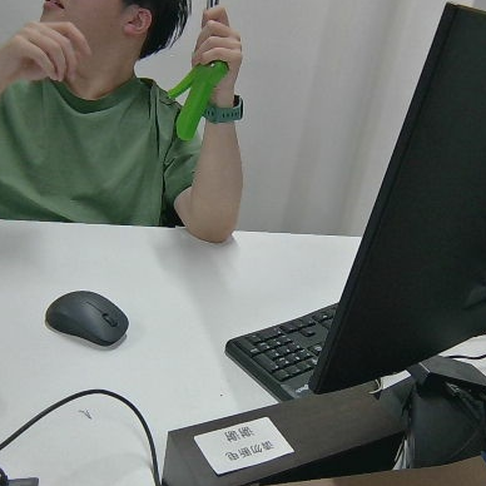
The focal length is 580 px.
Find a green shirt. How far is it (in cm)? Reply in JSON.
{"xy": [62, 157], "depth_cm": 101.4}
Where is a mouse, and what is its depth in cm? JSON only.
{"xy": [82, 313], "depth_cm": 72.3}
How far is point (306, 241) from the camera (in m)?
1.122
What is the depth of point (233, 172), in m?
0.961
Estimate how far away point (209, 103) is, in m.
0.876
